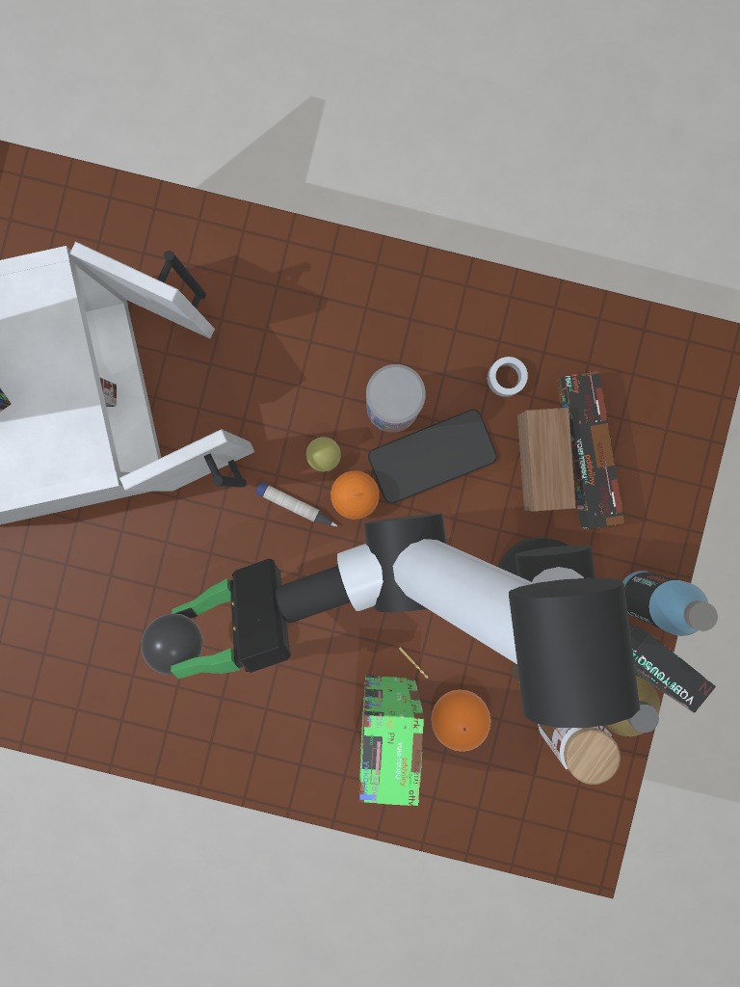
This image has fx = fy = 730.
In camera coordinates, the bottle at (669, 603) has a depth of 80 cm.
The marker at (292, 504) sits 91 cm from the camera.
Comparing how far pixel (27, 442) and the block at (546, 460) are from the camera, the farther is the block at (546, 460).
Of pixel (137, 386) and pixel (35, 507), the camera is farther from pixel (137, 386).
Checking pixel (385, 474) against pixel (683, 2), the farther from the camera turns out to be pixel (683, 2).
